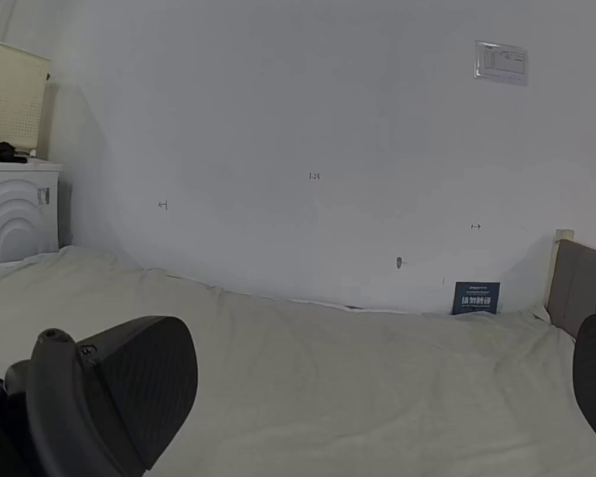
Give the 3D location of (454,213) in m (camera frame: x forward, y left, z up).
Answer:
(1.128, -0.562, 0.075)

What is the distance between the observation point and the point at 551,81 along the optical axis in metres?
0.936

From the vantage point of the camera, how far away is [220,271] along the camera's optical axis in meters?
1.372

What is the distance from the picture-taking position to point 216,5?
1.199 m

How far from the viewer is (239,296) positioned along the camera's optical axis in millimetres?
1238

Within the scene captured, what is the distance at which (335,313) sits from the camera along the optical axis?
115.7 centimetres

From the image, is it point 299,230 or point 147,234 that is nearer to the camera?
point 299,230

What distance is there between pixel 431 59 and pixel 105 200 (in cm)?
156.4

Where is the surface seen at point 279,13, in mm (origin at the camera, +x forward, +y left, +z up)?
(1140, 119, 868)

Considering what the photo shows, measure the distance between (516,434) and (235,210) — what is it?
1.145m

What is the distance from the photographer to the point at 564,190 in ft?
3.308

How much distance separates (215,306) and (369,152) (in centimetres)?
75.8

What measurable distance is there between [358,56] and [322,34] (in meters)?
0.170

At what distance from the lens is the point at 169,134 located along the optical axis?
1.343 meters

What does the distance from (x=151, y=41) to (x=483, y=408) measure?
177.6cm

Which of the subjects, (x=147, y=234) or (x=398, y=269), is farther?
(x=147, y=234)

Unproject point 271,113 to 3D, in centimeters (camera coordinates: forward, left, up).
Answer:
(122.1, 11.4, 46.1)

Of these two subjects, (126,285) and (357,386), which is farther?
(126,285)

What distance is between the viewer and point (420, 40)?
3.393ft

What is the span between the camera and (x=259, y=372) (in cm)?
78.9

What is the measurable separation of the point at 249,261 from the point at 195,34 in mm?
970
